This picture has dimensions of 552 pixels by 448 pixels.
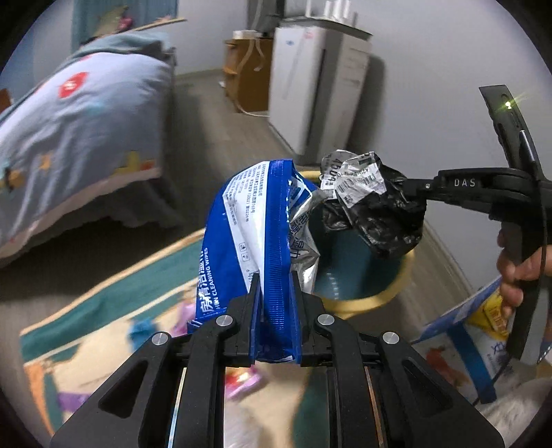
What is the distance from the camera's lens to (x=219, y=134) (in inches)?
38.89

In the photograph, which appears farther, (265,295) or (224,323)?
(265,295)

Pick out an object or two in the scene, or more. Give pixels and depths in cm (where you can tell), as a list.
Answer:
- blue cartoon quilt (76, 137)
- wooden cabinet (245, 72): 97.5 cm
- patterned rug (103, 310): 20.7 cm
- white appliance (310, 86): 59.6 cm
- bin (348, 272): 46.2 cm

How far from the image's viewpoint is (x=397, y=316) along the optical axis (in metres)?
0.476

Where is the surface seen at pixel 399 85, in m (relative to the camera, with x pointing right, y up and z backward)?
(0.434, 0.502, -0.530)

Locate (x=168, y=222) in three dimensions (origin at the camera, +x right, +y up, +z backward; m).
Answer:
(-0.295, 0.014, -0.531)

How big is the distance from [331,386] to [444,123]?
724 mm

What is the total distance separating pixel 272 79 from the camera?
0.825 metres

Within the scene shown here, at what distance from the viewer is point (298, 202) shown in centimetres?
14.8

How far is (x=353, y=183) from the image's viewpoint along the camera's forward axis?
21.6 centimetres

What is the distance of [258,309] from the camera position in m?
0.096

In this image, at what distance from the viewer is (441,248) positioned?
555 mm

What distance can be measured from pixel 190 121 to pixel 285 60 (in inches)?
27.53

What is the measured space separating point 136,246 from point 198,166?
1.365ft

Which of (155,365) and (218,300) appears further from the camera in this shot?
(218,300)

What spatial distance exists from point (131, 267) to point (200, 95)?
1.724m

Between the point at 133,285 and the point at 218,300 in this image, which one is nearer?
the point at 218,300

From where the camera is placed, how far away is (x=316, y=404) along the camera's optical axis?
173 mm
